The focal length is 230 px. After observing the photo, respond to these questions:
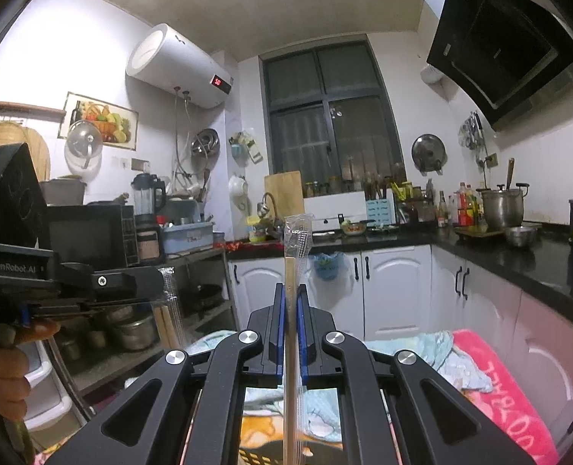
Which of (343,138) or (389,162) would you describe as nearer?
(389,162)

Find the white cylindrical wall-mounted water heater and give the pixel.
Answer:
(179, 66)

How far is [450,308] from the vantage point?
0.820 m

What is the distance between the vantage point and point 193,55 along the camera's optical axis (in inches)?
44.99

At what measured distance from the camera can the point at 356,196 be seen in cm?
175.7

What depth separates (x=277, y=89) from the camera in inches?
80.54

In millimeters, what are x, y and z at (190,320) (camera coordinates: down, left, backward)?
(483, 529, -1142)

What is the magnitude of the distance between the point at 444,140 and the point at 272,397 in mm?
1993

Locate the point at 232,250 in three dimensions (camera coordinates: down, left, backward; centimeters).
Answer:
(11.4, 34.8, -147.0)

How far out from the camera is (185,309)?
50.58 inches

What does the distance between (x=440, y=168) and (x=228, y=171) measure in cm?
169.5

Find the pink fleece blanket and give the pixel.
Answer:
[509, 387]

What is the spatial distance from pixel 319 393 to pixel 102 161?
4.750 ft

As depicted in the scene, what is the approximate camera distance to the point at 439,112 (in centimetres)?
143.9

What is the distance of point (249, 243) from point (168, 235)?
55.9 centimetres

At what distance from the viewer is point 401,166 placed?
1.637 metres

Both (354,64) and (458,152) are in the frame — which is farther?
(354,64)

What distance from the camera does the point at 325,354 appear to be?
0.074 meters

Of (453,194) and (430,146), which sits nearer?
(453,194)
